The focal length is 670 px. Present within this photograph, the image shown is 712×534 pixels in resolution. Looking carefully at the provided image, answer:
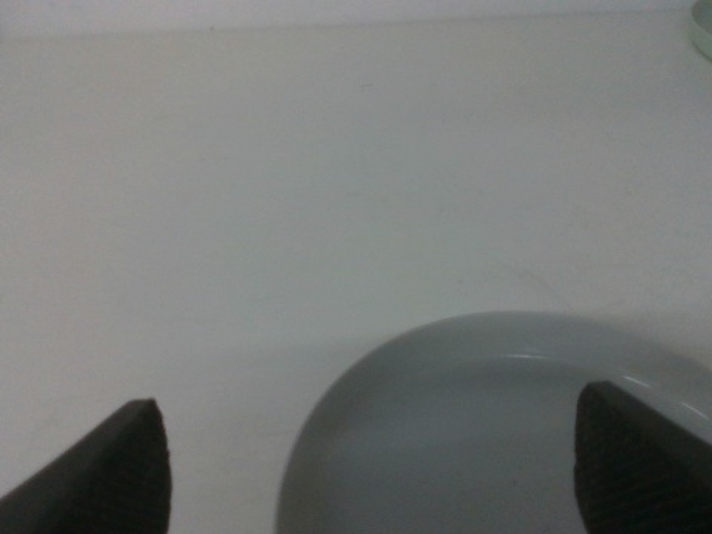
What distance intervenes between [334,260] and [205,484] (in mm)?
134

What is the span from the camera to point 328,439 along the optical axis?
24.8cm

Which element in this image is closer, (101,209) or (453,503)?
(453,503)

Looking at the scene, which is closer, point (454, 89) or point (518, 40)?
point (454, 89)

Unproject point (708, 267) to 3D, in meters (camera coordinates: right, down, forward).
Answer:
(0.169, 0.000, 0.323)

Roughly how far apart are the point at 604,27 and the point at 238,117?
33.4 centimetres

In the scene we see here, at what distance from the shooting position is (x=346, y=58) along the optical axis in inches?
21.28

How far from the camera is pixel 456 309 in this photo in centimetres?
30.6

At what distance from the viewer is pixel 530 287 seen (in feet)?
1.040

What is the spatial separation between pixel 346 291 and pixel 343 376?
6.4 cm

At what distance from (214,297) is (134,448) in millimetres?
220

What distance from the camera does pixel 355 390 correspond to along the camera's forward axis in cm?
26.3

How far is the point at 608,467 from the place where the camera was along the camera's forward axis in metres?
0.104

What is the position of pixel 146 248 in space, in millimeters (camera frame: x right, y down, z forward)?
(-108, -10, 348)

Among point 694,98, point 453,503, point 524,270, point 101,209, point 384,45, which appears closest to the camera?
point 453,503

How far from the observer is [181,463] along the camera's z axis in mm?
246

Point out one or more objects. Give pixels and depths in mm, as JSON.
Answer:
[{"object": "grey bowl", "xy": [533, 430], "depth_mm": 250}]

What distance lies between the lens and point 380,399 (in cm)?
26.4
